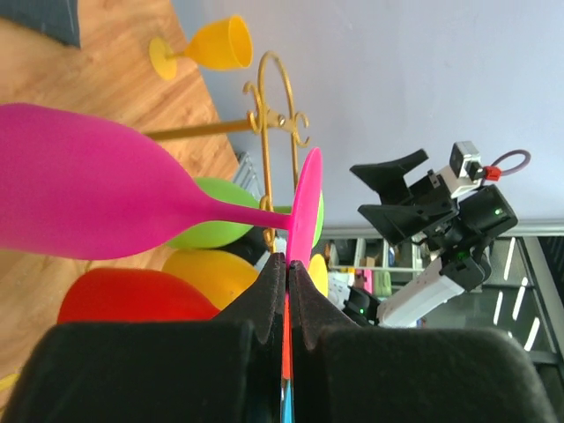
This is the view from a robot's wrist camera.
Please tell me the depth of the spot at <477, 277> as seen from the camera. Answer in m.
0.550 metres

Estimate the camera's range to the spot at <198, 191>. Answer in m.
0.180 metres

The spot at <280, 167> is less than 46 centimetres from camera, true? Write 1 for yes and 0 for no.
0

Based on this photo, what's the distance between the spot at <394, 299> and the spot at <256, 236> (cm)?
29.6 centimetres

